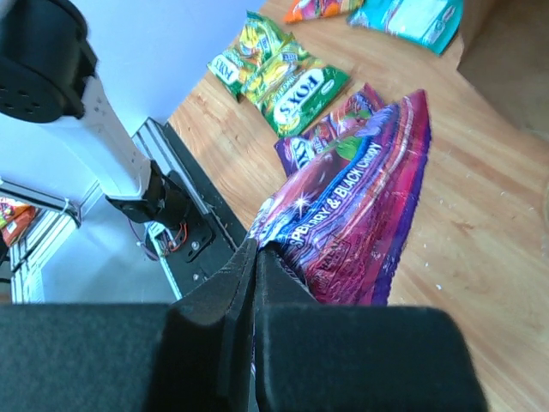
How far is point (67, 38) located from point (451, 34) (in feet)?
1.458

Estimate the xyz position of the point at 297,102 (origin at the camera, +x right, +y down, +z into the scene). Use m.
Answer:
(0.040, -0.159, 0.525)

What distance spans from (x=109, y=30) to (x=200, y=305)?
0.725m

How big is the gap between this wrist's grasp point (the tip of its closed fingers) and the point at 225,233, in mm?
405

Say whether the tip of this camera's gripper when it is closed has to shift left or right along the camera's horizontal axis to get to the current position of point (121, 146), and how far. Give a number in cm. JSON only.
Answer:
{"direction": "left", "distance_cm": 17.1}

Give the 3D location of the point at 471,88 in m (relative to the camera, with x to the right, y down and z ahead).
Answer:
(0.245, -0.142, 0.407)

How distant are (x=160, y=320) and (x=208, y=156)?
61.8cm

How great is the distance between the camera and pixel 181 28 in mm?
695

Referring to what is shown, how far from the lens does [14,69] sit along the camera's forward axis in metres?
0.237

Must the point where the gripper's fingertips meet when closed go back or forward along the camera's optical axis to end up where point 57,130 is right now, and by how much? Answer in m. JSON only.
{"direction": "forward", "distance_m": 0.182}

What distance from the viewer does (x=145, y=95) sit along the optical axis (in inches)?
29.67

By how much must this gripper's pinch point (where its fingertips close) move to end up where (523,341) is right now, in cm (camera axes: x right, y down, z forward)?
(23.8, 10.7, 15.4)

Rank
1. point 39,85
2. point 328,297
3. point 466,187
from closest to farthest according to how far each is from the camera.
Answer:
point 328,297
point 39,85
point 466,187

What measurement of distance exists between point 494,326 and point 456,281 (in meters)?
0.051

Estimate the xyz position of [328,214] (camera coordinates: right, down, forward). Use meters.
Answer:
(0.022, 0.004, 0.127)

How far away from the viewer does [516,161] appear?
1.162 feet

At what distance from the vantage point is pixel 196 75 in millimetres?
778

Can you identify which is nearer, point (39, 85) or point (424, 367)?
point (424, 367)

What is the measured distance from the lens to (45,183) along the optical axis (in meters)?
0.761

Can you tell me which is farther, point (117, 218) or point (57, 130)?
point (117, 218)

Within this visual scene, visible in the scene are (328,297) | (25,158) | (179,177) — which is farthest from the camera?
(25,158)

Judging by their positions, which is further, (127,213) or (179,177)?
(179,177)

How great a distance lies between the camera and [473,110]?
396mm

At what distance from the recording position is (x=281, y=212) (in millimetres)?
137

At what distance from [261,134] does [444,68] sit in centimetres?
28.9

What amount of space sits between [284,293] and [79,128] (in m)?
0.325

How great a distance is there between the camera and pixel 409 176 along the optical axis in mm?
134
